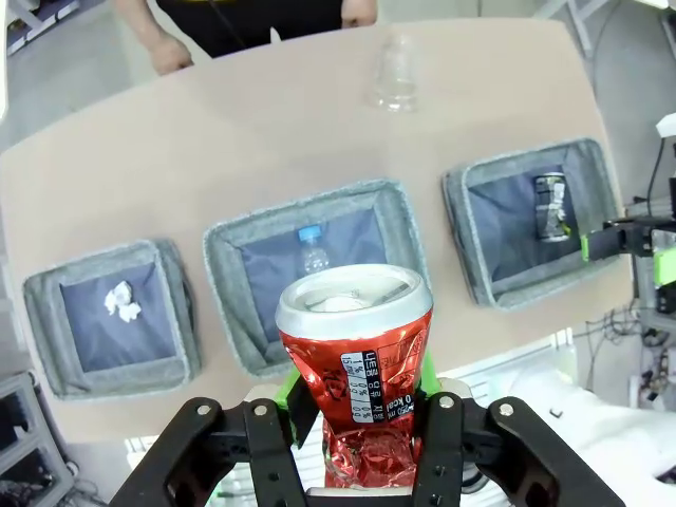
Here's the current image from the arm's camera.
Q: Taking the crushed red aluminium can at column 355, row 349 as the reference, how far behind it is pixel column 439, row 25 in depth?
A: Roughly 48.4 cm.
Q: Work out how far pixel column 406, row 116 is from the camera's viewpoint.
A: Roughly 58.3 cm.
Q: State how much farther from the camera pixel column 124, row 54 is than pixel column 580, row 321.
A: Roughly 77.1 cm.
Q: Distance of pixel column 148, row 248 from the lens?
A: Roughly 52.6 cm.
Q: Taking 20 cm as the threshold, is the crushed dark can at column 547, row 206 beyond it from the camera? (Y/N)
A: Y.
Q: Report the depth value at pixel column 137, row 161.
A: Roughly 55.7 cm.
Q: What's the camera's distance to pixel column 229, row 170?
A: Roughly 56.8 cm.
